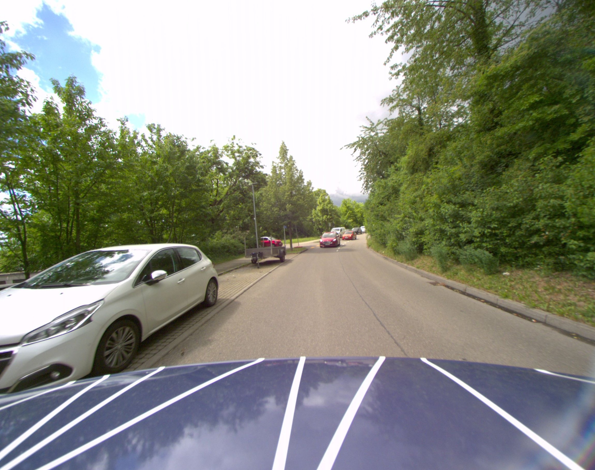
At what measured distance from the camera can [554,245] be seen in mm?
4362

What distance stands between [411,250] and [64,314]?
1065 centimetres

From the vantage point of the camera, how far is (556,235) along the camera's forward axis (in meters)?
4.16

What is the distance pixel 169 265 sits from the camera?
421 centimetres

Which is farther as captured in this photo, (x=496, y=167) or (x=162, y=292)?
(x=496, y=167)

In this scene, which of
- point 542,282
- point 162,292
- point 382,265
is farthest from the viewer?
point 382,265

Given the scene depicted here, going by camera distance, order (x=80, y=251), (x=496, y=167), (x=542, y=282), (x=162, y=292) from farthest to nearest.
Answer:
(x=80, y=251)
(x=496, y=167)
(x=542, y=282)
(x=162, y=292)

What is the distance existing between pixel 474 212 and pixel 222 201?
22.5 meters

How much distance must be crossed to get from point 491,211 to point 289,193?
14.9 metres

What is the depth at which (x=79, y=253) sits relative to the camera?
776 centimetres

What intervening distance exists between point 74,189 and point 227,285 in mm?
5684

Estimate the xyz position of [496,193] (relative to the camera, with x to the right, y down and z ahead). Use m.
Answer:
(4.99, -1.02, 5.77)

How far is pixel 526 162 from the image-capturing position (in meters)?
5.38

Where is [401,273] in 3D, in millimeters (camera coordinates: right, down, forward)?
(4340, 1609, 9606)

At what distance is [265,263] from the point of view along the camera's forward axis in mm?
14522

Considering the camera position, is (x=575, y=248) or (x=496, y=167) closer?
(x=575, y=248)

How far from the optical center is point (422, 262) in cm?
951

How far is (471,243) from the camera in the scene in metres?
6.42

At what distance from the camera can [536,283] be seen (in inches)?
190

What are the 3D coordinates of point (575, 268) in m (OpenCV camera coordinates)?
(5.00, 0.60, 4.08)

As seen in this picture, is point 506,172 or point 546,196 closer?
point 546,196

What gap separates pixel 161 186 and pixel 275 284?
7020mm

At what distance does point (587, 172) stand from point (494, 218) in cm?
179
